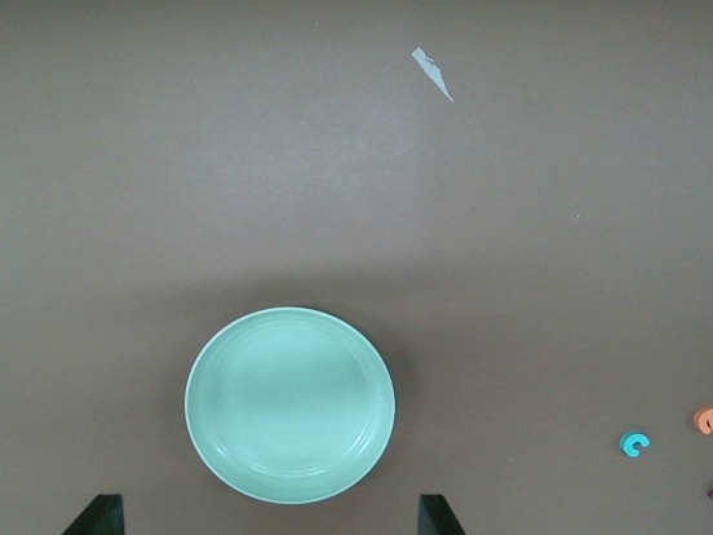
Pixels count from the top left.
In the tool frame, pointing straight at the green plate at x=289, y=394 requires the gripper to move down.
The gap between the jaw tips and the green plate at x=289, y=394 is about 12.7 in.
